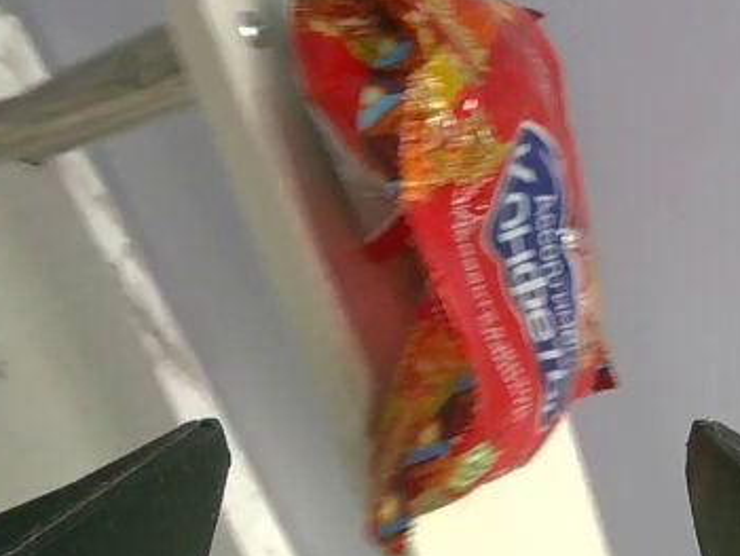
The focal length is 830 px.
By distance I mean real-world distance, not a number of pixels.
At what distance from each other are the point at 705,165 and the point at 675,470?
0.23 meters

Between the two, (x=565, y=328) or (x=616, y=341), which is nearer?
(x=565, y=328)

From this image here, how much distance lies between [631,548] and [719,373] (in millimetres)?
178

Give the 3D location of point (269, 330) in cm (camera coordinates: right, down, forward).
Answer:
(-7.9, 4.4, 69.0)

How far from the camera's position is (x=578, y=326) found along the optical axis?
13.37 inches

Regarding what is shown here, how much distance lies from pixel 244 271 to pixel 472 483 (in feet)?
1.41

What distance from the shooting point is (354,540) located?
2.479 ft

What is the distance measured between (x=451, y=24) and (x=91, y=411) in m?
0.37

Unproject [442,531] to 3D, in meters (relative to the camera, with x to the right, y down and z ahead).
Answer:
(0.029, 0.100, 0.320)

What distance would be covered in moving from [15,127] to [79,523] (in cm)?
24.8

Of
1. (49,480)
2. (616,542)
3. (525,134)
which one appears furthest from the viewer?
(616,542)

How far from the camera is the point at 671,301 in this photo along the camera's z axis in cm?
53.0

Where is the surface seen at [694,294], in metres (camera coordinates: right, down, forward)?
(0.213, 0.010, 0.521)

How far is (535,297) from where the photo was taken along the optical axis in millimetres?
310

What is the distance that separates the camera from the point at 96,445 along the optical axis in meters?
0.55

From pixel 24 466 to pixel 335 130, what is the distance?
34.0 centimetres

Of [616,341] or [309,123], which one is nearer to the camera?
[309,123]

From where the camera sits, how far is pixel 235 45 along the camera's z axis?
26.6 cm

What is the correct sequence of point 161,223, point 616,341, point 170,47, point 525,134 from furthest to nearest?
point 161,223
point 616,341
point 525,134
point 170,47

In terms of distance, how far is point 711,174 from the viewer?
489mm

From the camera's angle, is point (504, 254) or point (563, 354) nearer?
point (504, 254)

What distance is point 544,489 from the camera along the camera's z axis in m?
0.42

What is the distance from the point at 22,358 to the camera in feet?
1.69
